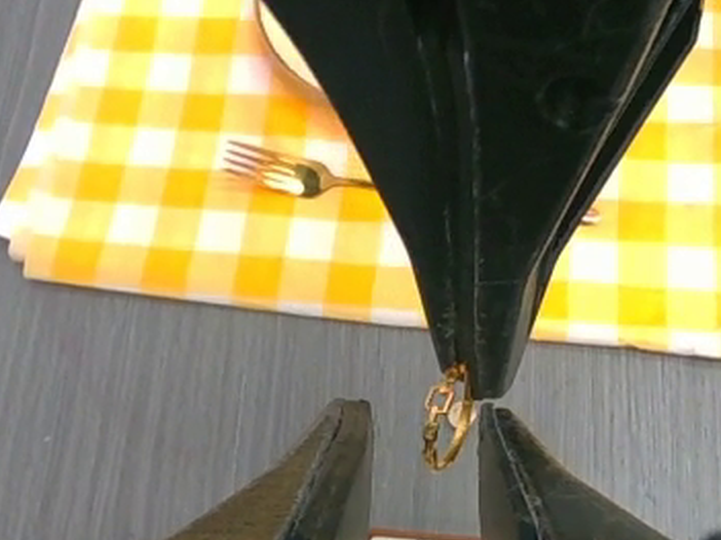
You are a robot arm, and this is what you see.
> In three-dimensional space, how far apart are the surface at (689,311) and the surface at (179,397)? A rough figure will do.
approx. 276 millimetres
> What depth does the camera see the surface at (366,216) at? A rough figure will do.
approx. 458 millimetres
> If I'm looking through this camera, how far away is the surface at (689,311)? A rough figure will do.
approx. 410 millimetres
> Let me know the depth of the surface at (292,374). A rough figure will do.
approx. 436 millimetres
> Check: the surface at (179,397) nearer than 300 millimetres to camera? True or false?
false
> Where along the depth axis is the surface at (676,380), counting from the camera? A rough figure will do.
approx. 404 millimetres
> Need depth of the surface at (124,479) from the camera. A rough figure will do.
approx. 430 millimetres
> Is the gap between the camera and the surface at (109,493) smaller than 270 millimetres? True or false?
false
